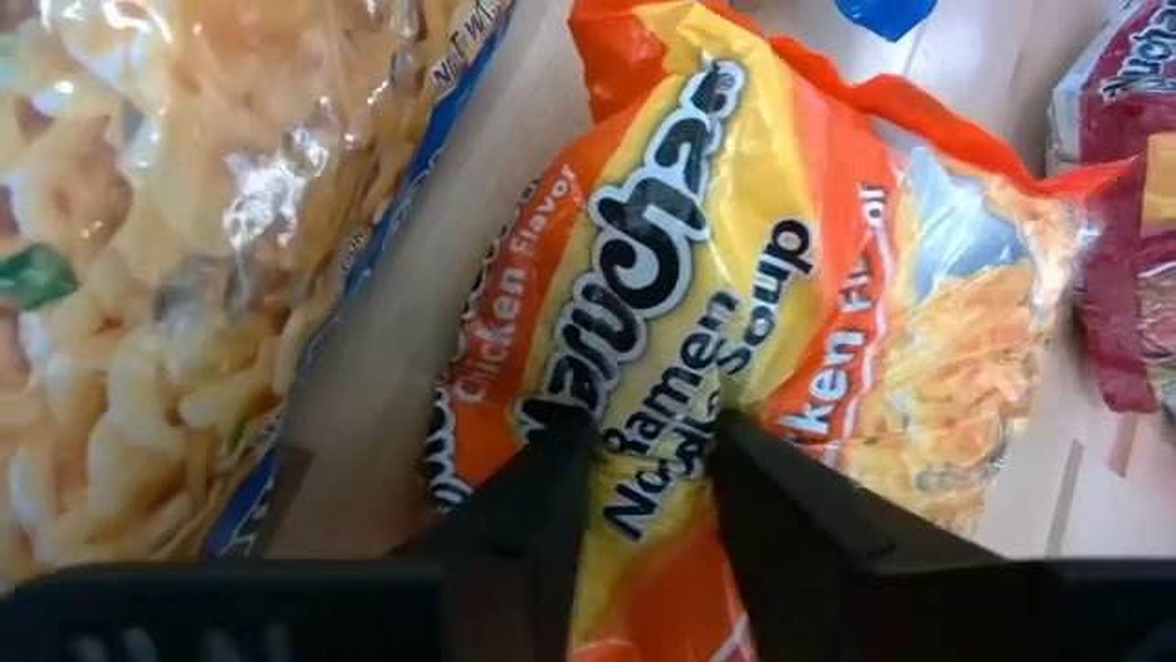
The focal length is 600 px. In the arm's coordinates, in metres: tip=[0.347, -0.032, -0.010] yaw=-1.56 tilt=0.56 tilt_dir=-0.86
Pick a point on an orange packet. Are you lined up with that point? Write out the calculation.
Orange packet: pixel (737, 315)
Where the gripper would land: (649, 442)
Error right in the image ~ 0.000 m
Error up in the image ~ 0.022 m
Image right, in the arm's axes = (cos(yaw), sin(yaw)) = (cos(-1.56), sin(-1.56)) = (0.011, -1.000)
Image up, in the arm's axes = (-sin(yaw), cos(yaw)) = (1.000, 0.011)
Move = error right * image right + error up * image up = 0.000 * (0.011, -1.000) + 0.022 * (1.000, 0.011) = (0.022, 0.000) m
Target = tip + move = (0.347, -0.032) + (0.022, 0.000) = (0.369, -0.032) m
Length of the move = sqrt(0.022**2 + 0.000**2) = 0.022 m
Lined up (within 0.02 m)? 0.022 >= 0.02, so no
